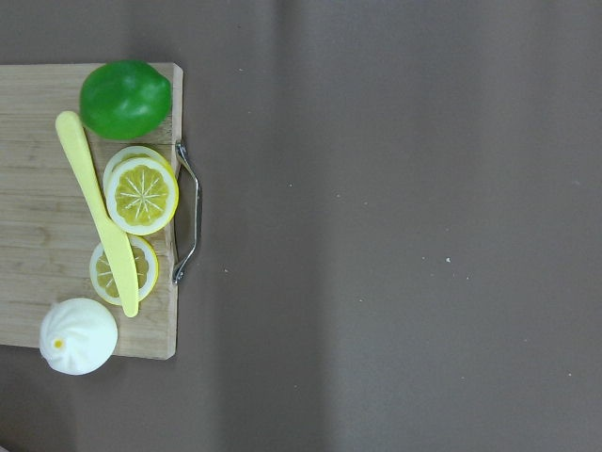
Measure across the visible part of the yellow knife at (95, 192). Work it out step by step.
Real size ≈ 16.8 cm
Edges: (64, 111), (138, 306)
Size in the image = √((138 - 64)² + (306 - 111)²) = 209 px
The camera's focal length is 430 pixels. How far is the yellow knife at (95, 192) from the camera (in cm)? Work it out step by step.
Depth = focal length × real size / size in the image = 430 × 16.8 / 209 = 34.6 cm
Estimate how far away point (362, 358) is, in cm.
34.8
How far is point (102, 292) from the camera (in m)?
0.35
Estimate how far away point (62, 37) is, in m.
0.37
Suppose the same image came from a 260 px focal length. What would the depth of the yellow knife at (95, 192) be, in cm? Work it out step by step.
Depth = focal length × real size / size in the image = 260 × 16.8 / 209 = 20.9 cm
